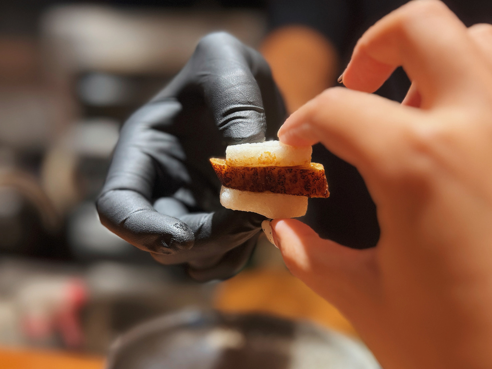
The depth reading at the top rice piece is 0.142 m.
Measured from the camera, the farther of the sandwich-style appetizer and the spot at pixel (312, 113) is the sandwich-style appetizer.
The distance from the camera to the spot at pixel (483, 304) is 0.104 m.
